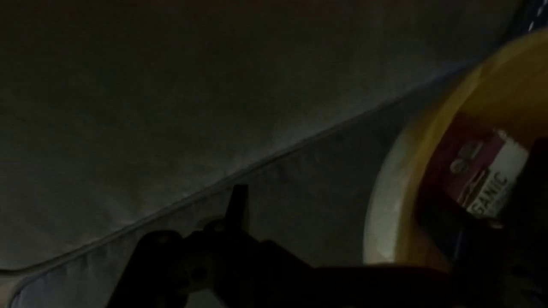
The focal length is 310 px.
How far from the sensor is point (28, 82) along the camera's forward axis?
0.193 meters

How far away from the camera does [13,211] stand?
0.209 metres

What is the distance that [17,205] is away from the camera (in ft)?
0.685

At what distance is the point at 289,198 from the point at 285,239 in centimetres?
3.5

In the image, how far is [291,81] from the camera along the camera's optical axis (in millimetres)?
233

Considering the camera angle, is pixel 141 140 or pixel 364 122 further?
pixel 364 122

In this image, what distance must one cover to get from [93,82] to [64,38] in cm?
2.9

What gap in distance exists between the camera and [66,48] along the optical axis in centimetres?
19.3

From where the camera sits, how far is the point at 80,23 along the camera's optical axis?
7.52 inches

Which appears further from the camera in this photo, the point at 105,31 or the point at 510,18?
the point at 510,18

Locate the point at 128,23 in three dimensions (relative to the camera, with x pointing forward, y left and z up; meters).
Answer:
(0.196, 0.093, 0.083)

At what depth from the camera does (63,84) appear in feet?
0.646

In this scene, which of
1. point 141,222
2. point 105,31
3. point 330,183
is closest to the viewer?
point 105,31

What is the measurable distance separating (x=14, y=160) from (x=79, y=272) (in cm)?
9.3

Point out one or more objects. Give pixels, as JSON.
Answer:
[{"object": "maroon-and-white package", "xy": [492, 179]}]

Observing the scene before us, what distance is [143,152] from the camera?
0.217m

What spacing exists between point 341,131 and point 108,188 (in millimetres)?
191

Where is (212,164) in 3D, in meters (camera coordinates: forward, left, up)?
(0.232, 0.047, -0.007)
